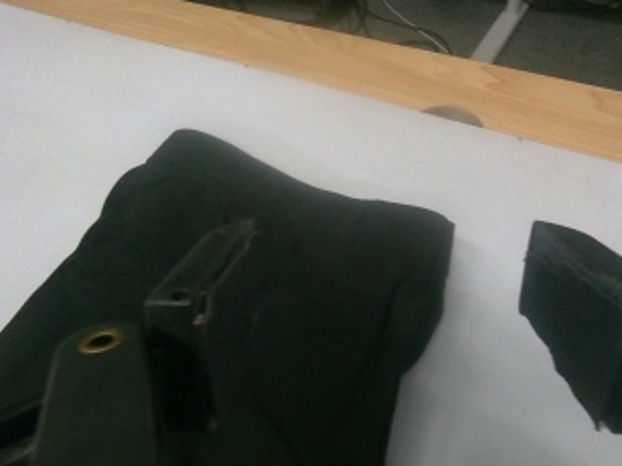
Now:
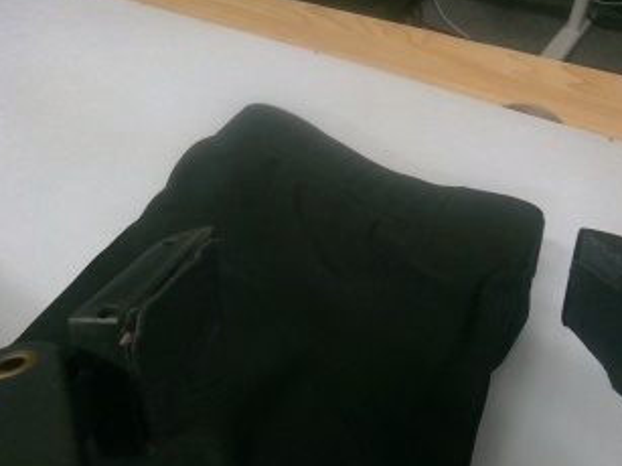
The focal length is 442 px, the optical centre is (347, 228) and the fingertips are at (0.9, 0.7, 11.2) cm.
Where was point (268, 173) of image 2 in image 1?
[197, 198]
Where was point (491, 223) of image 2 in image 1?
[403, 233]
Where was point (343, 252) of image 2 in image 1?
[271, 270]
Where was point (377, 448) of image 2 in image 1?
[307, 449]
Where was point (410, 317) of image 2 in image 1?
[332, 326]
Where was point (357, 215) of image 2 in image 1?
[282, 234]
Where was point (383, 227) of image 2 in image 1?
[306, 244]
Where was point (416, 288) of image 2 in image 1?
[337, 299]
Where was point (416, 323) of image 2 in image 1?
[338, 332]
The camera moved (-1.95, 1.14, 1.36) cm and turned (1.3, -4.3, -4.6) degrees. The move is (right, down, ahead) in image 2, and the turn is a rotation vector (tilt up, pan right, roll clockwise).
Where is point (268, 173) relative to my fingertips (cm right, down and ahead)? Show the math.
In image 1: (197, 198)
Lens distortion: small
Corrected for the turn = (197, 198) rotated by (-1.3, 4.3, 4.6) degrees = (236, 198)
Disparity in x = 236 − 268 = -32 px
Pixels from centre = 236 − 347 = -111 px
Depth = (focal length × move right − pixels from centre × move ahead) ÷ disparity = (442 × (-1.95) − (-111) × 1.36) ÷ (-32) = (-861.9 − (-150.96)) ÷ (-32) = -710.94 ÷ (-32) = 22.2 cm
Right of the camera = (x − centre x) × depth ÷ focal length = (268 − 347) × 22.2 ÷ 442 = -4.0 cm
Down from the camera = (y − centre y) × depth ÷ focal length = (173 − 228) × 22.2 ÷ 442 = -2.8 cm
Offset = (right, down, depth) − fingertips = (-4.0, -2.8, 22.2) − (0.9, 0.7, 11.2) = (-4.9, -3.5, 11.0) cm
Would the fingertips close on that exact spot? no
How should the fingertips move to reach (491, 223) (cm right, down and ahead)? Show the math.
In image 1: (403, 233)
Lens distortion: small
Corrected for the turn = (403, 233) rotated by (-1.3, 4.3, 4.6) degrees = (436, 249)
Disparity in x = 436 − 491 = -55 px
Pixels from centre = 436 − 347 = 89 px
Depth = (focal length × move right − pixels from centre × move ahead) ÷ disparity = (442 × (-1.95) − 89 × 1.36) ÷ (-55) = (-861.9 − 121.04) ÷ (-55) = -982.94 ÷ (-55) = 17.9 cm
Right of the camera = (x − centre x) × depth ÷ focal length = (491 − 347) × 17.9 ÷ 442 = 5.8 cm
Down from the camera = (y − centre y) × depth ÷ focal length = (223 − 228) × 17.9 ÷ 442 = -0.2 cm
Offset = (right, down, depth) − fingertips = (5.8, -0.2, 17.9) − (0.9, 0.7, 11.2) = (4.9, -0.9, 6.7) cm
Would the fingertips close on that exact spot? no
